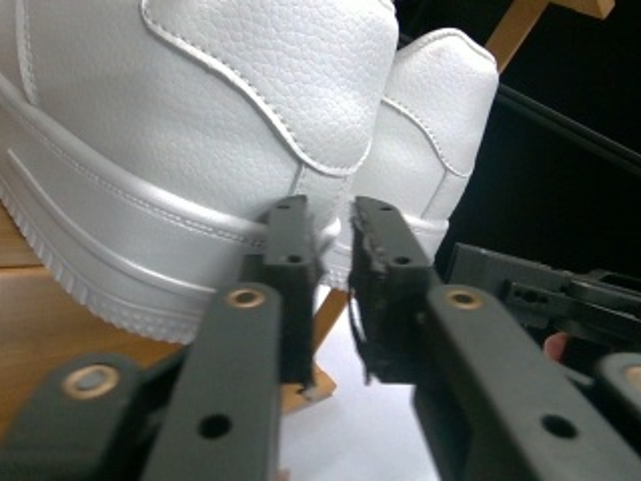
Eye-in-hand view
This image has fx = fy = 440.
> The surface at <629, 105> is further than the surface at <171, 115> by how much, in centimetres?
94.5 cm
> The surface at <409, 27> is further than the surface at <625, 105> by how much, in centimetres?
30.0 cm
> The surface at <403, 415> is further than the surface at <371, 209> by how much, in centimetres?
33.7 cm
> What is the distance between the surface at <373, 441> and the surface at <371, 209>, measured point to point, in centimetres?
34.6 cm
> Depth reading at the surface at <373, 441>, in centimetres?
39.9 cm
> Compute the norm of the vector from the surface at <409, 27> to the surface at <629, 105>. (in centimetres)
64.6 cm
